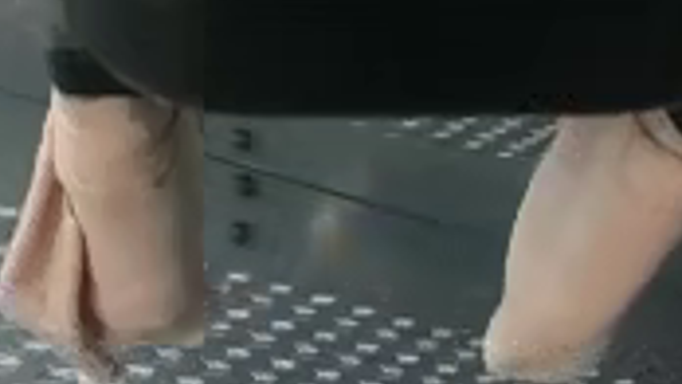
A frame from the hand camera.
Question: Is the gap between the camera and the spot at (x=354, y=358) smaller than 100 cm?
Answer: yes

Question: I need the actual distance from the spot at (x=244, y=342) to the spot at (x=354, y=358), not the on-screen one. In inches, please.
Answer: About 2.0 in.

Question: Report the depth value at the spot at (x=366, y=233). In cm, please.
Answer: That's 55.0 cm.

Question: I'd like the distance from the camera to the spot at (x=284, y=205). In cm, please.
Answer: Estimated at 53.6 cm.

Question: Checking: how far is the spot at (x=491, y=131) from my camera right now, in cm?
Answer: Approximately 65.7 cm.

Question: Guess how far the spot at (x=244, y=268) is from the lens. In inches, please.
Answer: 19.6 in.

